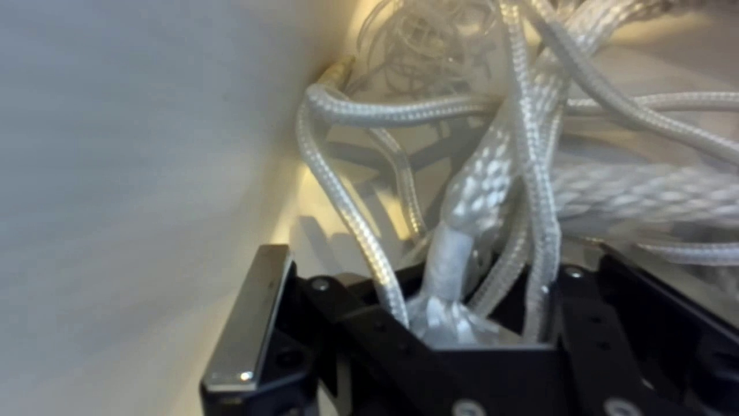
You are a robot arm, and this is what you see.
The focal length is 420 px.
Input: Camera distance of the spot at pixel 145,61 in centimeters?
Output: around 8.8 centimeters
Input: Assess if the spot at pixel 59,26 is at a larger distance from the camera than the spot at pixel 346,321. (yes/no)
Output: no
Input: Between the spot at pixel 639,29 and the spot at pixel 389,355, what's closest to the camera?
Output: the spot at pixel 389,355
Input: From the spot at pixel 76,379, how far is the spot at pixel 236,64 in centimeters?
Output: around 9.4 centimeters
